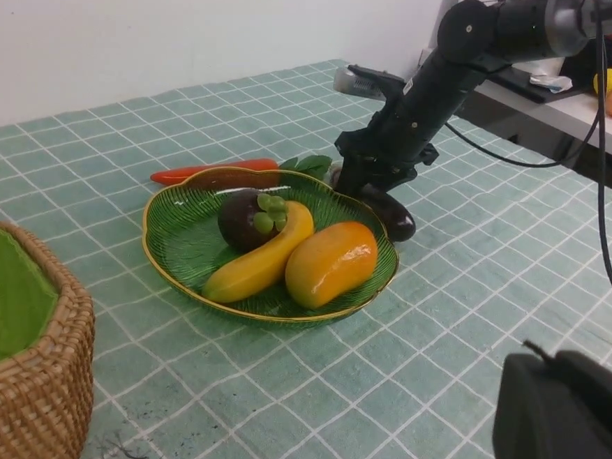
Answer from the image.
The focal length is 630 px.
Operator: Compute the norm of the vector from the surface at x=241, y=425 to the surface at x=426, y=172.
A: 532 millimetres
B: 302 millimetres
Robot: A
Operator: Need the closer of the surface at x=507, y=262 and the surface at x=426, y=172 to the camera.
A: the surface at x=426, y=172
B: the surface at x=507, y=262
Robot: B
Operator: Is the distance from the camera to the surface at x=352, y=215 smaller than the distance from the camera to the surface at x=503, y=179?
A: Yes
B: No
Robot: A
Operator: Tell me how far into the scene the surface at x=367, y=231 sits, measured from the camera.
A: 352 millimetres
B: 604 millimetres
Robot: B
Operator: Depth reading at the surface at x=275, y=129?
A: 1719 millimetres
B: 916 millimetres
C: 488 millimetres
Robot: B
